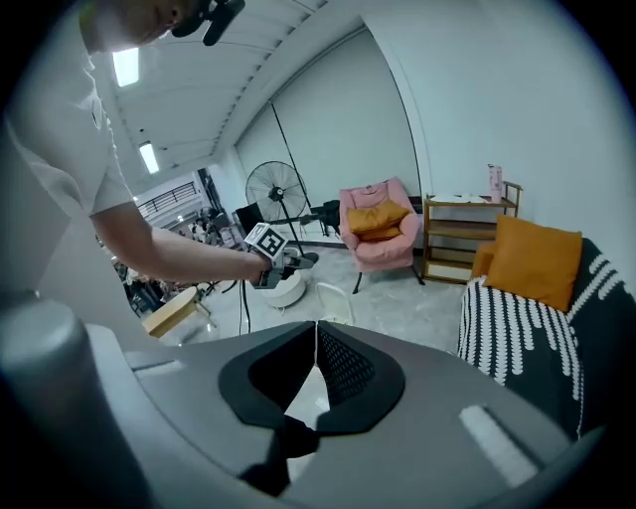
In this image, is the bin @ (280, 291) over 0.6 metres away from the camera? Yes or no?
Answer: Yes
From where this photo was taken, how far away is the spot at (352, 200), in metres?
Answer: Around 1.46 metres
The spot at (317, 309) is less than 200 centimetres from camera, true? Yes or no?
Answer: Yes
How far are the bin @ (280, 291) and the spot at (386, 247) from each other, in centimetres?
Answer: Around 101 centimetres
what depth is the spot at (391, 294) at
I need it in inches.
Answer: Around 47 inches
